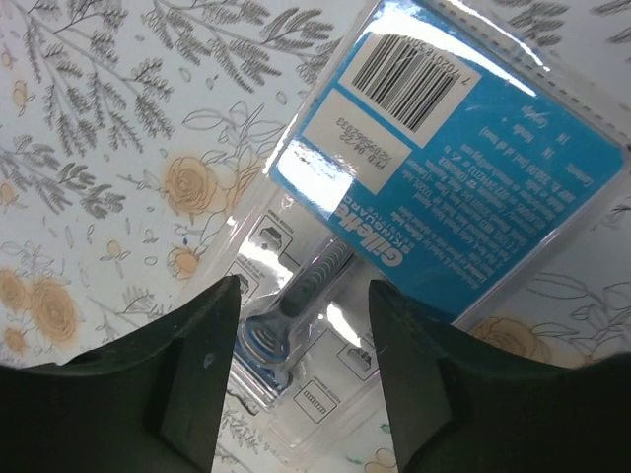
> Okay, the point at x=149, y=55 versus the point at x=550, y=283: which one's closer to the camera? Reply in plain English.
Of the point at x=149, y=55 and the point at x=550, y=283, the lower depth value goes to the point at x=550, y=283.
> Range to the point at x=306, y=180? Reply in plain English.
From the lens, the point at x=306, y=180 is about 13.0 centimetres away.
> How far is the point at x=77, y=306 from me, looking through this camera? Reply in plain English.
By my estimate, the point at x=77, y=306 is 23.1 centimetres from the camera.
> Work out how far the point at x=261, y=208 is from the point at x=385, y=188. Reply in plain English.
The 3D distance between the point at x=261, y=208 and the point at x=385, y=188 comes to 6.4 centimetres.
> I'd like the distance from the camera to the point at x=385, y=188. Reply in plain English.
Along the camera's viewing axis, the point at x=385, y=188 is 11.9 centimetres out.
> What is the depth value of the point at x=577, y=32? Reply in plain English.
The point at x=577, y=32 is at a depth of 11.3 centimetres.
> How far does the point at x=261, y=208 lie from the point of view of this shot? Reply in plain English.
Relative to the camera, the point at x=261, y=208 sits at a depth of 16.6 centimetres.
